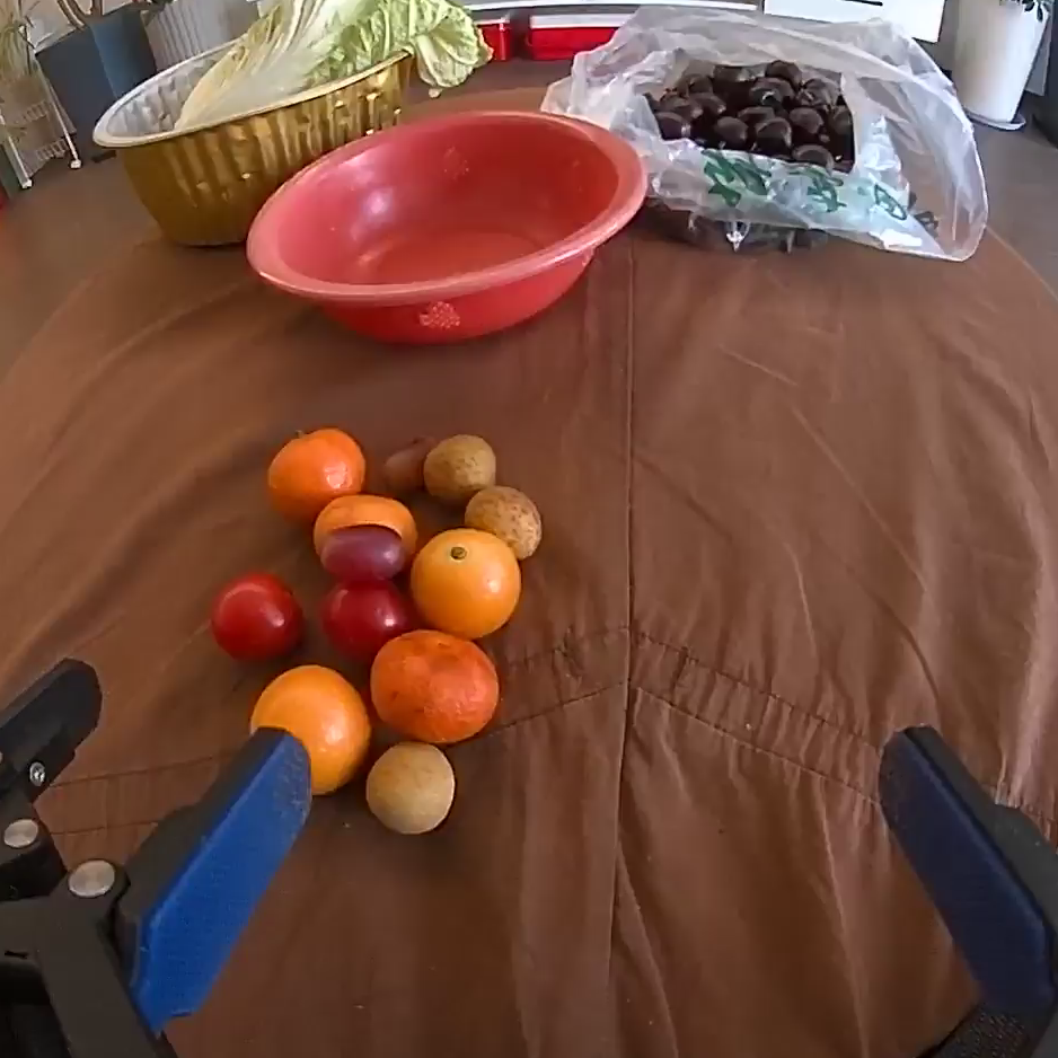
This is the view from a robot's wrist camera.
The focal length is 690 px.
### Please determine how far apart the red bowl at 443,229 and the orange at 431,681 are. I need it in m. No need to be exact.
Around 0.29 m.

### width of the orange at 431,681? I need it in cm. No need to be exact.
Somewhere near 4 cm.

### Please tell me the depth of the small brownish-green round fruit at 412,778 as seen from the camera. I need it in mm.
182 mm or so.

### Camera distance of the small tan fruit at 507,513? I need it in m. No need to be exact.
0.23 m from the camera.

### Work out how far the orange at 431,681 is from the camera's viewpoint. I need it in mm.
It's 188 mm away.

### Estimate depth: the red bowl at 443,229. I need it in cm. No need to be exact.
Its depth is about 37 cm.

